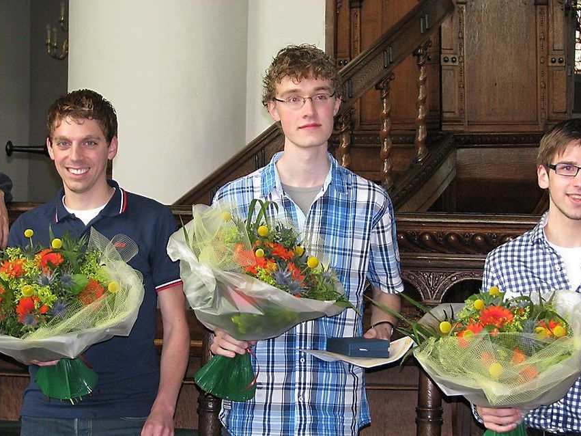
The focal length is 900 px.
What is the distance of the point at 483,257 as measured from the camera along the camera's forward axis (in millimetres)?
2956

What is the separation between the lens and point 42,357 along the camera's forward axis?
7.12 ft

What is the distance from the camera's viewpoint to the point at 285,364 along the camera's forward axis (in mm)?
2321

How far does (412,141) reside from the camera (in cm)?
693

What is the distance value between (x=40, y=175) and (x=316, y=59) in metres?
7.59

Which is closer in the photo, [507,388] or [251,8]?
[507,388]

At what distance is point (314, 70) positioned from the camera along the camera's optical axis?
7.89 ft

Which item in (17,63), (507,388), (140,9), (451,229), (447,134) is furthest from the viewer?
(17,63)

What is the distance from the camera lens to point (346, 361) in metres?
2.16

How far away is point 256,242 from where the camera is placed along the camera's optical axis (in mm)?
2108

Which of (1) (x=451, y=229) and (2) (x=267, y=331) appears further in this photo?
(1) (x=451, y=229)

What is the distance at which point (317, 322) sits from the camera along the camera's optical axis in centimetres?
234

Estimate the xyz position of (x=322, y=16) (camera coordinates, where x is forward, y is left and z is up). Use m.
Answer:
(6.92, -0.25, 1.54)

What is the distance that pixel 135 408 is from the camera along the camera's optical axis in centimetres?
238

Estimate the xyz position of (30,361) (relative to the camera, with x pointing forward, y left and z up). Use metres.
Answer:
(2.20, 0.63, -0.35)

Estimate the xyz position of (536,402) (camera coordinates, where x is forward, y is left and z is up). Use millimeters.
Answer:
(1957, -535, -402)

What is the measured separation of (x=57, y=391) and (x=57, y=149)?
67 centimetres

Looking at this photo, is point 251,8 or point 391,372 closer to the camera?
point 391,372

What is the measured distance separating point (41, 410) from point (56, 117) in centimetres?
79

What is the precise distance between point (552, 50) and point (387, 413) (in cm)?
447

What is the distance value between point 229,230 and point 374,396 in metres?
1.25

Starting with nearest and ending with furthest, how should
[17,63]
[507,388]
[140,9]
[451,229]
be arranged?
[507,388]
[451,229]
[140,9]
[17,63]

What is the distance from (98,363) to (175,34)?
305cm
